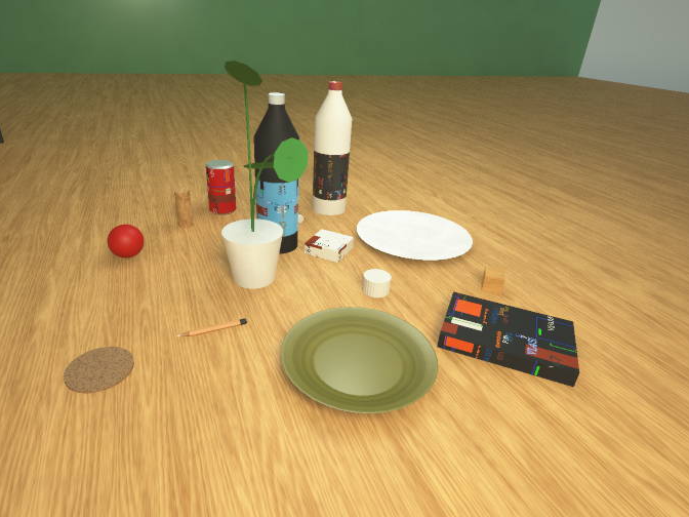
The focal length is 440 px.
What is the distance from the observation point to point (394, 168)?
1.503 m

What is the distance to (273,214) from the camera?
2.845 ft

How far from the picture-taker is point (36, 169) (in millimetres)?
1273

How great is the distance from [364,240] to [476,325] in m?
0.344

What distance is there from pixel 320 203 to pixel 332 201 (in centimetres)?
3.2

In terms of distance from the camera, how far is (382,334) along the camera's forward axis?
26.97 inches

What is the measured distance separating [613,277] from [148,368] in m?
0.892

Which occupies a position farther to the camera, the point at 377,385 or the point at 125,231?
the point at 125,231

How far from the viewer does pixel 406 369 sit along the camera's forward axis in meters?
0.622

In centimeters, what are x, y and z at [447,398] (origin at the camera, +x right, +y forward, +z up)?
(13.7, 58.8, -18.6)

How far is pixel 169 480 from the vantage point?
454mm

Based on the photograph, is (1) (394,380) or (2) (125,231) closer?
(1) (394,380)

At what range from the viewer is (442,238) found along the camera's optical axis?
1.022 meters

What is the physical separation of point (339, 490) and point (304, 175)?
105.3 cm

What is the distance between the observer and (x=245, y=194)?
1202mm

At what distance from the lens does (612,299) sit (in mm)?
844

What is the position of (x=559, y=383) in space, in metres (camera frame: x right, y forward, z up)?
(0.303, 0.631, -0.176)

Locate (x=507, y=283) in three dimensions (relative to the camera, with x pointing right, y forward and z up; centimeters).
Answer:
(31.7, 86.7, -4.9)

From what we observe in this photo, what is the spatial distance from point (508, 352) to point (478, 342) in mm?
42

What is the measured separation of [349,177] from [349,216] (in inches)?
12.37
